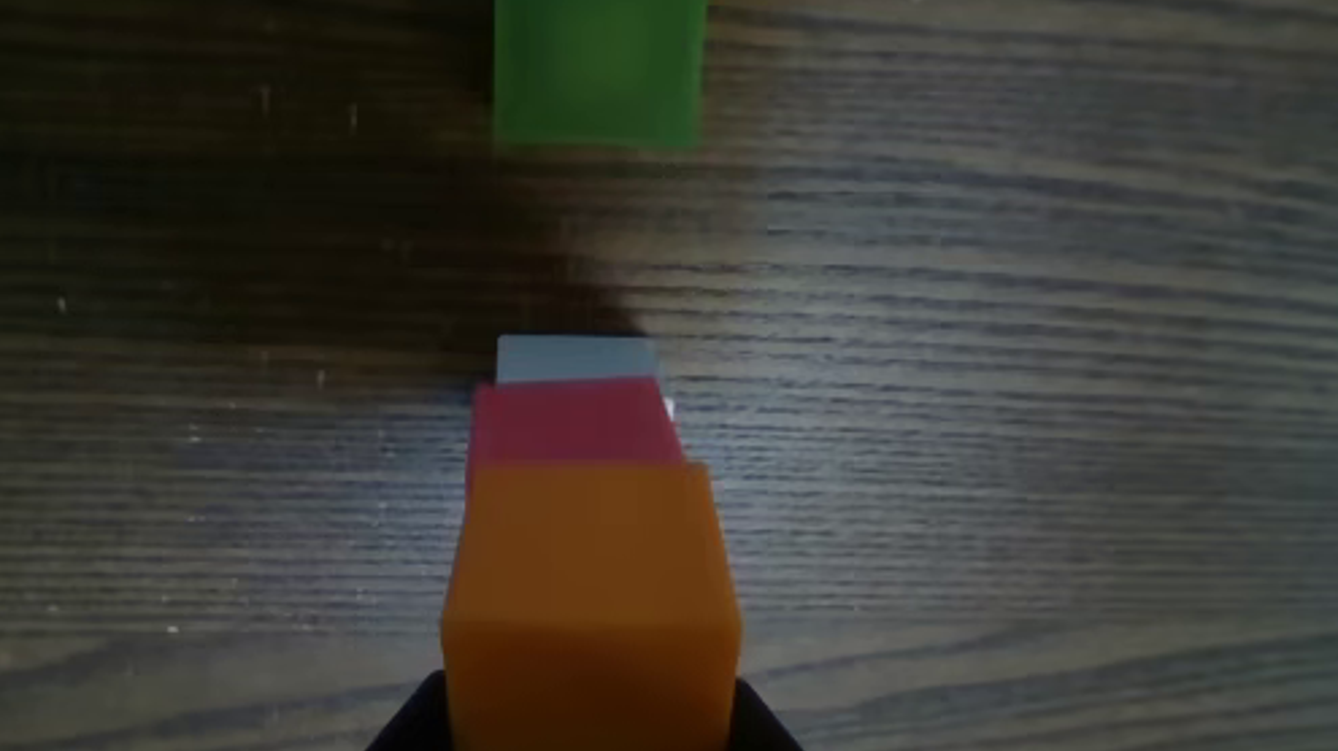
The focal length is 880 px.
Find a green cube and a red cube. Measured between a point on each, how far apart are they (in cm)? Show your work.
Green cube: pixel (598, 28), depth ~ 10.4 cm
Red cube: pixel (577, 422), depth ~ 11.4 cm
Difference in the image plane ~ 4.7 cm
Depth difference = 11.4 - 10.4 = 1.0 cm
Distance = sqrt(difference in the image plane**2 + depth difference**2) = sqrt(4.7**2 + 1.0**2) = 4.8 cm
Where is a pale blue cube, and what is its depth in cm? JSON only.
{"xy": [574, 357], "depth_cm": 14.4}
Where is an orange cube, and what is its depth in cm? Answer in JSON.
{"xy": [590, 636], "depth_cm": 7.6}
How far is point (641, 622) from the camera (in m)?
0.08
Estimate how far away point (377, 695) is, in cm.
17.4
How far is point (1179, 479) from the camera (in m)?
0.17
